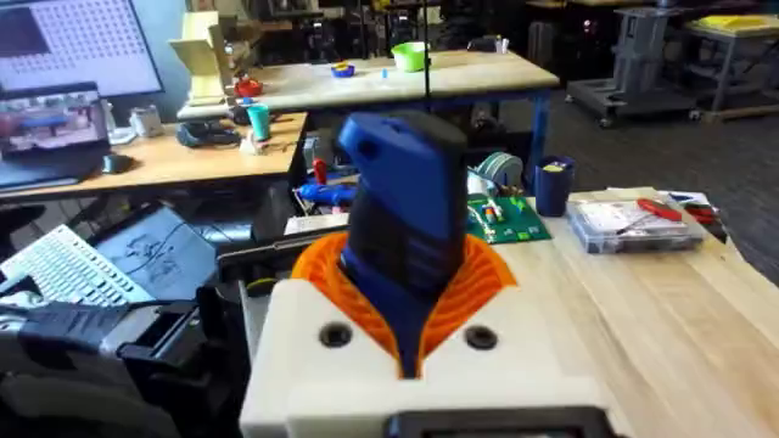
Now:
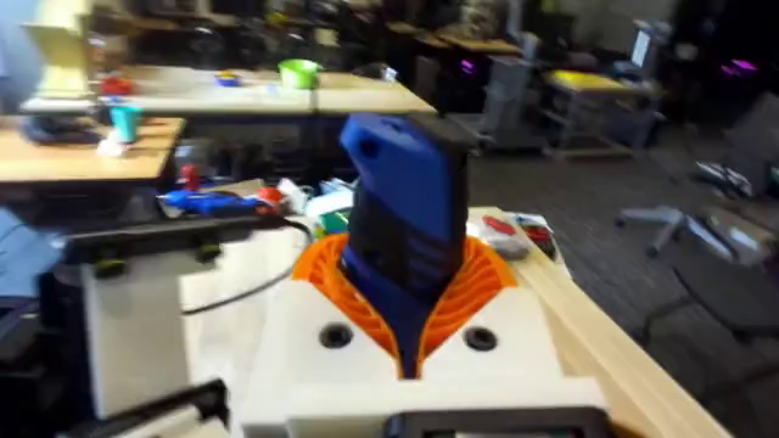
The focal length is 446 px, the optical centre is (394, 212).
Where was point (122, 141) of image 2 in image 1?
[257, 139]
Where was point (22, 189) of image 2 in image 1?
[182, 187]
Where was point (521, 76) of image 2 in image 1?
[656, 28]
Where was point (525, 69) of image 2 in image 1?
[660, 20]
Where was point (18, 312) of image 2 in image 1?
[185, 317]
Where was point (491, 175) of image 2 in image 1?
[623, 145]
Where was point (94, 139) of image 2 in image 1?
[236, 139]
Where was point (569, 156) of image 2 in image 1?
[724, 117]
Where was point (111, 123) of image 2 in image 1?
[249, 123]
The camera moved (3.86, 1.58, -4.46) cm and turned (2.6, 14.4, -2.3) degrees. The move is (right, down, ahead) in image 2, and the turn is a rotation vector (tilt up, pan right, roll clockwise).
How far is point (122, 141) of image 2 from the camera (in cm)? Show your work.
In image 1: (257, 139)
Lens distortion: small
Without the rotation = (257, 139) rotated by (-2.6, -14.4, 2.3) degrees = (126, 144)
Disparity in x = 126 - 122 = 4 px, too small to triangulate
Estimated depth ≈ 159.5 cm
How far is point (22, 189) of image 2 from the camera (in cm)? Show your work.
In image 1: (182, 187)
Lens distortion: small
Without the rotation = (182, 187) rotated by (-2.6, -14.4, 2.3) degrees = (24, 192)
Disparity in y = 192 - 189 = 3 px, too small to triangulate
Estimated depth ≈ 131.3 cm
